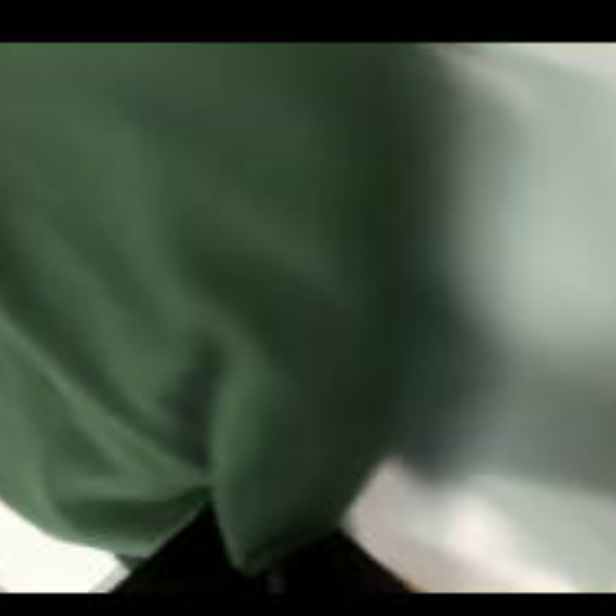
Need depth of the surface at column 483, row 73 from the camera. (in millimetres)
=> 109 mm from the camera.
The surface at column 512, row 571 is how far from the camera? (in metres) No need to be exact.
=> Roughly 0.16 m.
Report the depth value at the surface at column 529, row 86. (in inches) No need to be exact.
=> Estimated at 4 in.
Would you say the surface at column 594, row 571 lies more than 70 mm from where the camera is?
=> yep
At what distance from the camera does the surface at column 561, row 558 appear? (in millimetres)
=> Approximately 148 mm.
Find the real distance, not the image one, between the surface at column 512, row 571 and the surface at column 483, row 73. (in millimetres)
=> Straight line: 104 mm.
